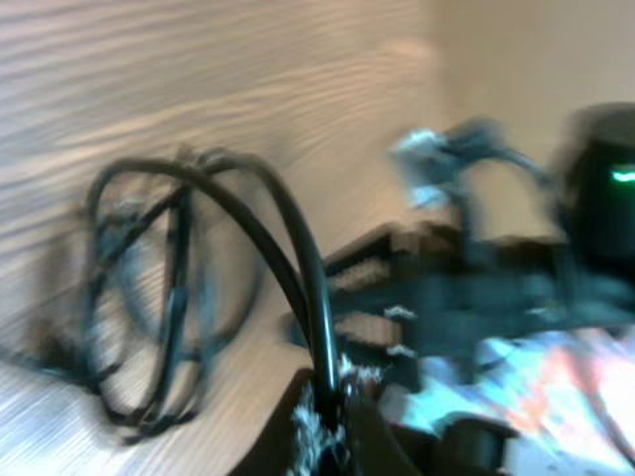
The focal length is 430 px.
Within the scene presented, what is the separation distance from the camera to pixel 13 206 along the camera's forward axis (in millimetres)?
216

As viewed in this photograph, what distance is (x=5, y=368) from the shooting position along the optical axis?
211 mm

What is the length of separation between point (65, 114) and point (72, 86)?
0.054 feet

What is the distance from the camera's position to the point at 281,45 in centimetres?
39.3

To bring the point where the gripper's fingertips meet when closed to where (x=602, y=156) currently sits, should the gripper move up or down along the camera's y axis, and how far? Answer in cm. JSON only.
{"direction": "up", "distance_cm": 7.2}

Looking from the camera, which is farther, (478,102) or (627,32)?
(478,102)

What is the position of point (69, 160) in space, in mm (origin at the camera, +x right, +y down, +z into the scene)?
(-135, -42, 238)

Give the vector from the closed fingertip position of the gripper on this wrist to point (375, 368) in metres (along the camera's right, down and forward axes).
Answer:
(0.028, 0.035, 0.131)

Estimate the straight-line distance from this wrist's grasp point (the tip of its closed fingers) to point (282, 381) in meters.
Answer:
0.305

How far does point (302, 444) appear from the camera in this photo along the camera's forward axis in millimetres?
62

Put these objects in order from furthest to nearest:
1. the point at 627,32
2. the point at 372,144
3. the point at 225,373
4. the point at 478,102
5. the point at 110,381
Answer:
the point at 478,102, the point at 627,32, the point at 372,144, the point at 225,373, the point at 110,381

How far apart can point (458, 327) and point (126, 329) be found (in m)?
0.193

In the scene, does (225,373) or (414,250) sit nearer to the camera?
(414,250)

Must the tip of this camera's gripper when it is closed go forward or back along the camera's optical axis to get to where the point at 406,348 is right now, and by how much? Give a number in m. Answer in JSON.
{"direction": "forward", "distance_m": 0.118}

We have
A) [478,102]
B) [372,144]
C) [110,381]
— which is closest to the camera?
[110,381]

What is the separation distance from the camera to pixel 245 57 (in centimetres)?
35.4

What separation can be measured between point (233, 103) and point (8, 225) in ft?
0.600

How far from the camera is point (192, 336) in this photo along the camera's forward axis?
303 millimetres

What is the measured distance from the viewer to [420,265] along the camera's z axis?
210 mm

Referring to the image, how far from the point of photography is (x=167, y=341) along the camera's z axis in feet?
0.940

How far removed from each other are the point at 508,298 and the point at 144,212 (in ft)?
0.726

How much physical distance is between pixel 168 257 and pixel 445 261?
0.179m

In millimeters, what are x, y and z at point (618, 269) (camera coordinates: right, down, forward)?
(158, 16, 217)

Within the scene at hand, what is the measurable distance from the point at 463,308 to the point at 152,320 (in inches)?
7.51

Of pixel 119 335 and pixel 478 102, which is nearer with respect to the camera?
pixel 119 335

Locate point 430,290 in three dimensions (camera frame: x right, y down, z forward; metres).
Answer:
(0.054, 0.025, 0.204)

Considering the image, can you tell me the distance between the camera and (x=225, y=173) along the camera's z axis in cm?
33.7
